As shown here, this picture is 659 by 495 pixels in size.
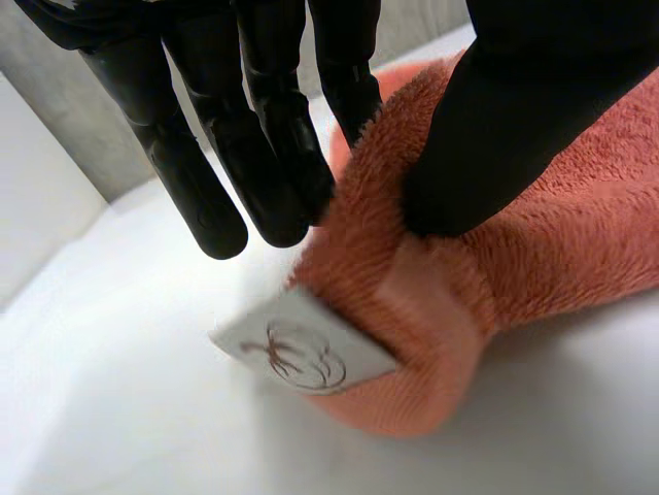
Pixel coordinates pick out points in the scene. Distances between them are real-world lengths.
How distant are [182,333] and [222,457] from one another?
0.09 m

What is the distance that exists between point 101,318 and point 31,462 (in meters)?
0.11

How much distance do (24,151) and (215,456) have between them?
54.2 cm

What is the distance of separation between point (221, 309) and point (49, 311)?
0.20m

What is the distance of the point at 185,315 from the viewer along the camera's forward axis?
23.0 centimetres

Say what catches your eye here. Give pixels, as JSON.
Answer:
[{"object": "small white label", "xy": [304, 356]}]

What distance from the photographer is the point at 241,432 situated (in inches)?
5.83

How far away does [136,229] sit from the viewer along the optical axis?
1.389 ft

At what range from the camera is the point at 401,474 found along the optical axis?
112mm

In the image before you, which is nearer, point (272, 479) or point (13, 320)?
point (272, 479)

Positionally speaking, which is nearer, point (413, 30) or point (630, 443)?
point (630, 443)

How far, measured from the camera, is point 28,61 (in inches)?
21.41

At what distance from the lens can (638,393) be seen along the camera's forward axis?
4.12 inches

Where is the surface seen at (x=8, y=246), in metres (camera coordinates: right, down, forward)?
(-0.341, -0.004, 0.424)

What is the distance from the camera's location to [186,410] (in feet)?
0.55

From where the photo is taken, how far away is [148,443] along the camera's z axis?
0.529 feet

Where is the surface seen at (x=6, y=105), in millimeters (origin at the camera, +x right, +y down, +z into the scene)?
(-418, -187, 517)

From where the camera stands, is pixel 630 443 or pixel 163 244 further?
pixel 163 244
